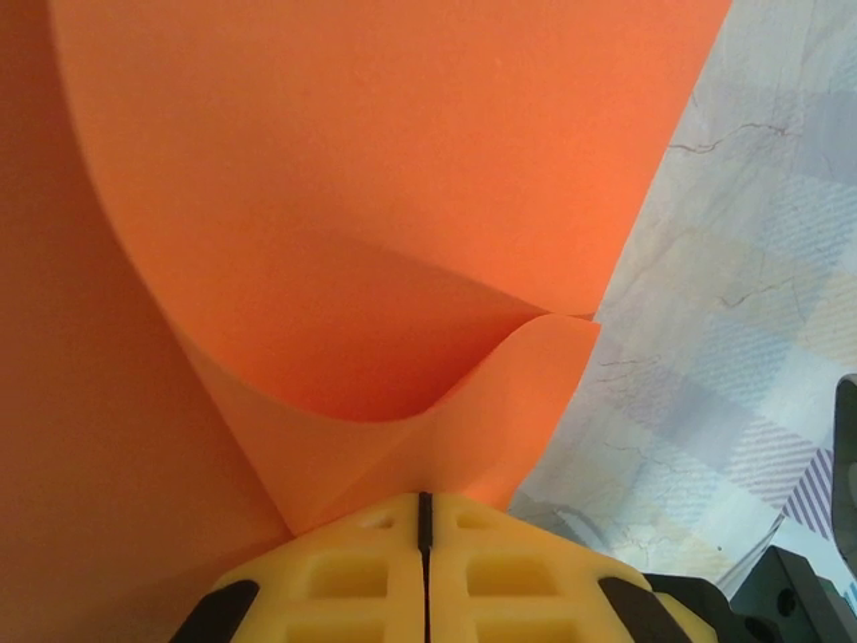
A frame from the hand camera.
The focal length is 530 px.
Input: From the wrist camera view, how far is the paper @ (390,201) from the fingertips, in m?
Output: 0.058 meters
